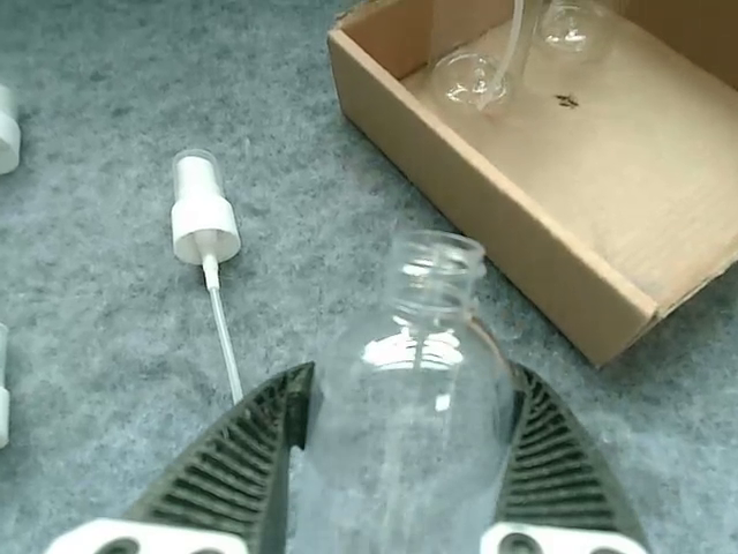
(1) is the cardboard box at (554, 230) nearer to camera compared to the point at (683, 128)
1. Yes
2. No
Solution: 1.
